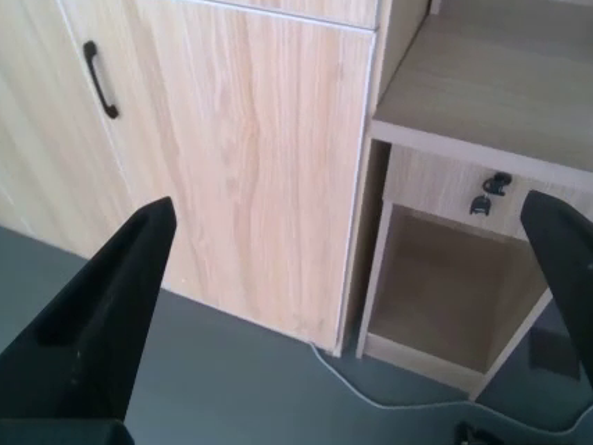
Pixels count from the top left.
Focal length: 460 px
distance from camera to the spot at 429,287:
1.071 metres.
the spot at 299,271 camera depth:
0.853 metres.
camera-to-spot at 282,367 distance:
1.067 metres.
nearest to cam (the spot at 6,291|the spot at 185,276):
The spot at 185,276.
